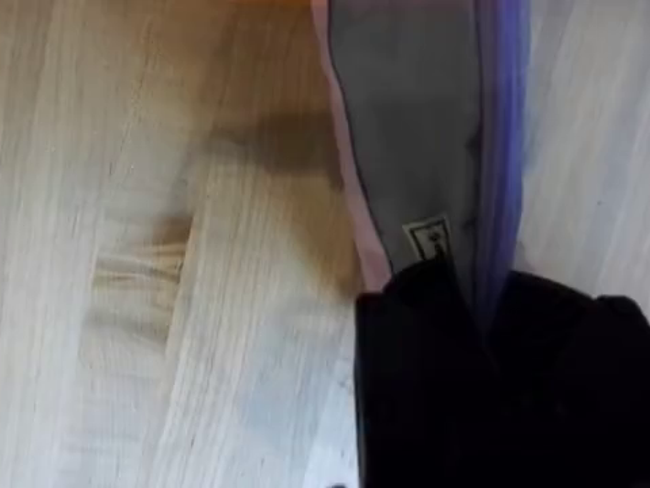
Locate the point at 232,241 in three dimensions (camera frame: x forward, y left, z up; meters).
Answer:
(0.263, 0.049, 0.001)

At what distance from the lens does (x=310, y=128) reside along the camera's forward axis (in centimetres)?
25.4

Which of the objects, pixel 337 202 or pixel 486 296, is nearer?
pixel 486 296

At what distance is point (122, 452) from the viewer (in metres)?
0.279

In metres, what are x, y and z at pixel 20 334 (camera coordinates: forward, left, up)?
(0.276, 0.166, -0.049)

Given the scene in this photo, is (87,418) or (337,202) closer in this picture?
(337,202)

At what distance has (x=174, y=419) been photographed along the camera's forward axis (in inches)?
10.84

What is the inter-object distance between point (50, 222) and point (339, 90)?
0.569ft

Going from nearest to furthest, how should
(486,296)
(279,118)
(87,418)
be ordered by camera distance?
1. (486,296)
2. (279,118)
3. (87,418)

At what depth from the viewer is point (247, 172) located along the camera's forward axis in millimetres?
258

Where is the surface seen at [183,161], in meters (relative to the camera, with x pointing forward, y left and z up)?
(0.260, 0.073, 0.043)

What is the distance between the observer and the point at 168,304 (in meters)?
0.269

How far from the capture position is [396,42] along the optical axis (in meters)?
0.180

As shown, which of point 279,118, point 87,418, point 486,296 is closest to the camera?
point 486,296

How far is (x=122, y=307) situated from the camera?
271 mm

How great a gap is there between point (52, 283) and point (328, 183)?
15.9cm

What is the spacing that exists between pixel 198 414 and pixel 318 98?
0.182m

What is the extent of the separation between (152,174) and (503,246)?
0.183 metres

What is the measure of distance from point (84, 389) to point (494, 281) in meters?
0.231

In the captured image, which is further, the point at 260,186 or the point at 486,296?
the point at 260,186

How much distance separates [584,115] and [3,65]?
29.7 centimetres

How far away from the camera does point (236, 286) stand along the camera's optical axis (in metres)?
0.265

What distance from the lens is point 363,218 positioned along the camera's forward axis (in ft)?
0.675
